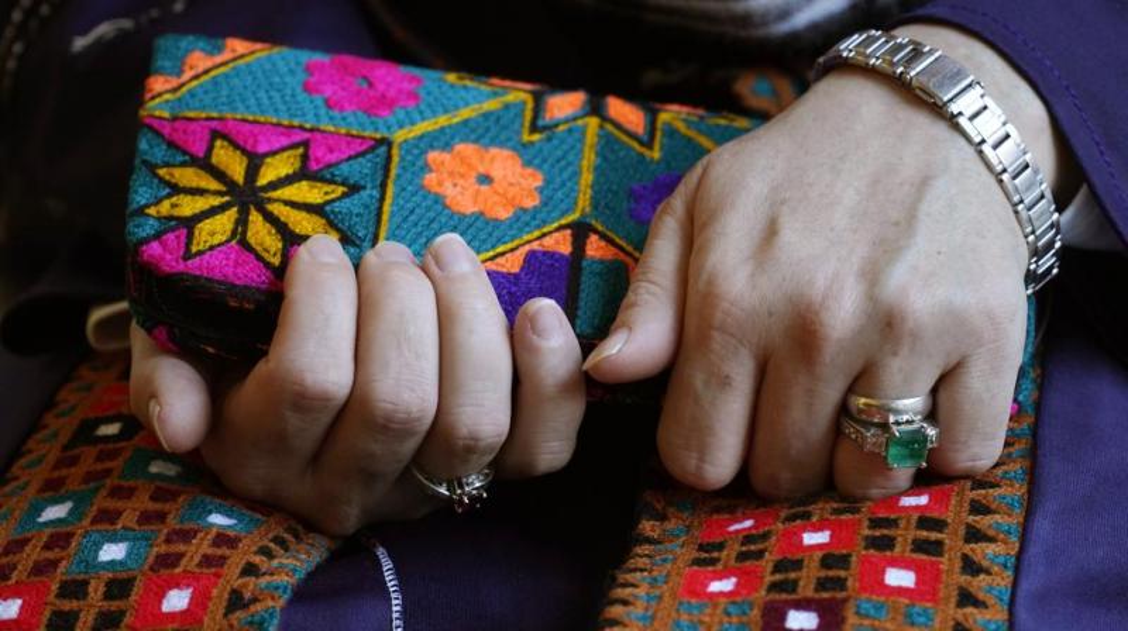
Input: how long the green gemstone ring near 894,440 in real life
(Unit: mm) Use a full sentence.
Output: The longest side of the green gemstone ring near 894,440 is approximately 22mm.
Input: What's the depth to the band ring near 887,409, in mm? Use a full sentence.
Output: Seen from the camera, the band ring near 887,409 lies at a depth of 388mm.
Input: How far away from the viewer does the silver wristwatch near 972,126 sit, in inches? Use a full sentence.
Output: From the lens, the silver wristwatch near 972,126 is about 16.1in away.
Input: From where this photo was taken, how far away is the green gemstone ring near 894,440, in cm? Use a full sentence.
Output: From the lens, the green gemstone ring near 894,440 is about 38.8cm away.
